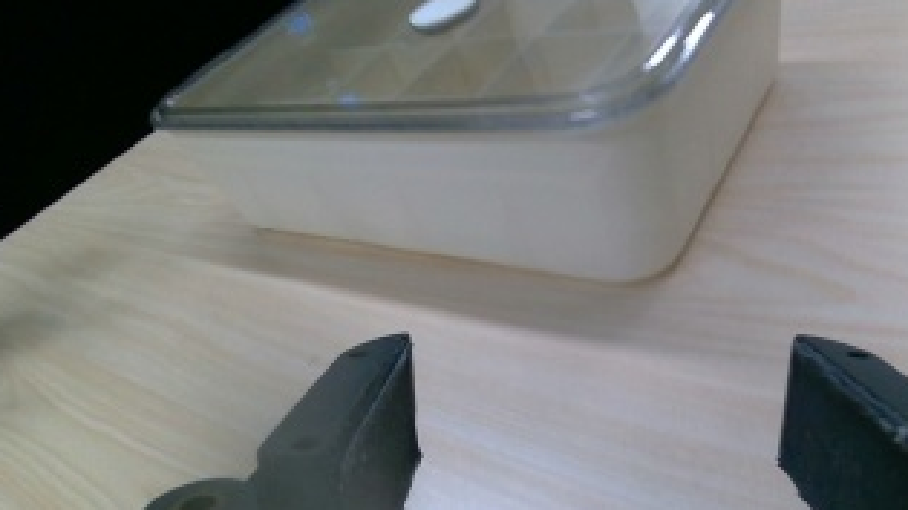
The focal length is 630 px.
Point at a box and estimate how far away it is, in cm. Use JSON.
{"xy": [511, 133], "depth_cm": 20.7}
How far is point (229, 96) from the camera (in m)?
0.364
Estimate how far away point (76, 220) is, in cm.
48.3
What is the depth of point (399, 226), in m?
0.289
